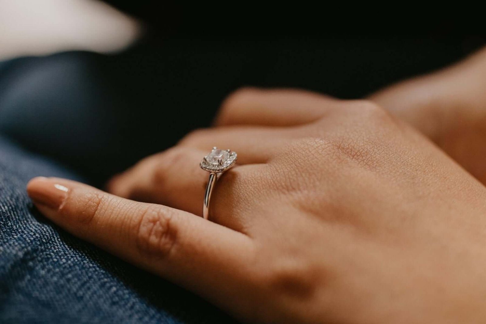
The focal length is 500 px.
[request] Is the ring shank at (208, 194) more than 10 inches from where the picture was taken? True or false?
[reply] false
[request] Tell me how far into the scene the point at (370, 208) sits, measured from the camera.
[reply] 11.4 centimetres
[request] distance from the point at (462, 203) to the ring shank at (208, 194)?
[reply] 6.1 centimetres
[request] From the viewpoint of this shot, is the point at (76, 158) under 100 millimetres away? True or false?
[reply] false
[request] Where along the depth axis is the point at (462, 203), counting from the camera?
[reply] 11.8 centimetres
